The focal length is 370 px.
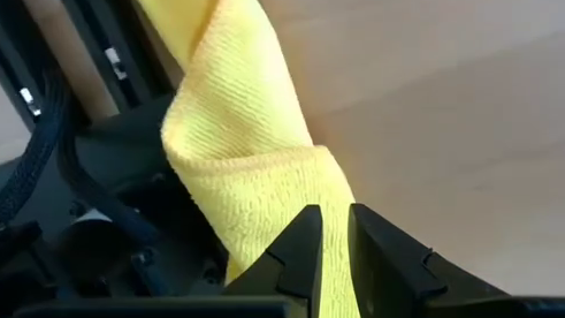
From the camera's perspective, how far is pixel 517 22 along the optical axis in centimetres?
14.7

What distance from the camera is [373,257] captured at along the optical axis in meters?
0.07

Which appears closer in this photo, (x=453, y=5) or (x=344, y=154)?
(x=453, y=5)

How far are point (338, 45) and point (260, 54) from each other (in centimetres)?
3.9

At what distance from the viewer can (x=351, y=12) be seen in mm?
161

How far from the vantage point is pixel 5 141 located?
228mm

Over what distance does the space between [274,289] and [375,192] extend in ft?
0.45

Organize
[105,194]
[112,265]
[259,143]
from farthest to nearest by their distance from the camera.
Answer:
1. [105,194]
2. [259,143]
3. [112,265]

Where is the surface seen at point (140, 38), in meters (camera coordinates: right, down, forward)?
(-0.070, -0.060, 0.186)

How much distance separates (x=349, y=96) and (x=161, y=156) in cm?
9.4

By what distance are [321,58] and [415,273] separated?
12.6 cm

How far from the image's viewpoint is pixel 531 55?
15.0 cm

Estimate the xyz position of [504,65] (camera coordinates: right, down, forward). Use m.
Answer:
(0.094, -0.040, 0.154)

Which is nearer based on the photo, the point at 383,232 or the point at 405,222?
the point at 383,232

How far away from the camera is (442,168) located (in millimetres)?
175

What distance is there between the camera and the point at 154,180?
0.17m

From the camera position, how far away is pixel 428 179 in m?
0.18
